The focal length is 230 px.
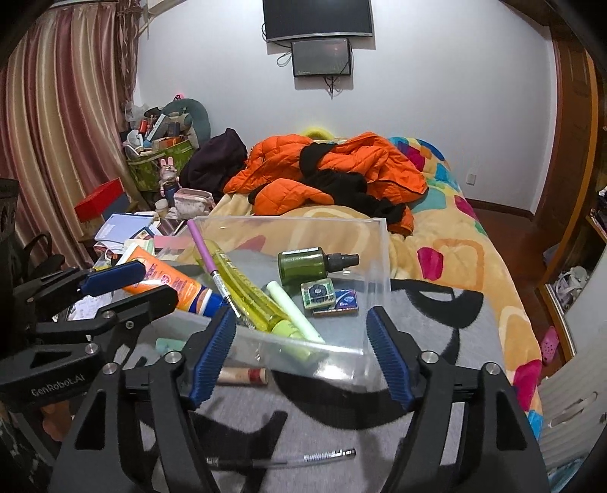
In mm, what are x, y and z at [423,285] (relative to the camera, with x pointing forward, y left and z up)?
(249, -148, -40)

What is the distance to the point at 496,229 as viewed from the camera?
1.363 meters

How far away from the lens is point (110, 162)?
1311mm

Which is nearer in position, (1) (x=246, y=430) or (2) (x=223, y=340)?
(2) (x=223, y=340)

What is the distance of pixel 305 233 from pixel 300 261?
37 mm

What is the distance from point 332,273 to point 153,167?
1.814 meters

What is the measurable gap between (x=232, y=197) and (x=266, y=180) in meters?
0.156

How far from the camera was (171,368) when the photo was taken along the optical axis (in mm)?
67

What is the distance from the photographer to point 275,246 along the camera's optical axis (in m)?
0.301

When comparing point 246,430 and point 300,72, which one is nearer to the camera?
point 246,430

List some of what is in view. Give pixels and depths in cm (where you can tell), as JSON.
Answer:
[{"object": "beige tube", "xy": [242, 375], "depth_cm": 18.7}, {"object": "green spray bottle", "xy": [303, 265], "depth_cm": 26.4}, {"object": "clear plastic box", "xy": [379, 265]}, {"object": "purple brush", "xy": [205, 250], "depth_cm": 26.3}, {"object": "pen", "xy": [280, 460]}, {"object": "yellow bottle", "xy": [246, 292], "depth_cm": 23.4}]

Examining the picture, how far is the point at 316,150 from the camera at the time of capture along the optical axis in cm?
69.6

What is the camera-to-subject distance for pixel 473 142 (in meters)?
1.308

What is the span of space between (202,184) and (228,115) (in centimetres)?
103.9

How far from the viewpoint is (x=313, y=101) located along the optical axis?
144.2 cm

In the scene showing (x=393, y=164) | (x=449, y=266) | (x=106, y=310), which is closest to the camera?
(x=106, y=310)

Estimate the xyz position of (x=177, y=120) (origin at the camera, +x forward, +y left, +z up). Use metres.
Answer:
(1.476, 0.969, 1.050)

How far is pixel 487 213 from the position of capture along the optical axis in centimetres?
153.6
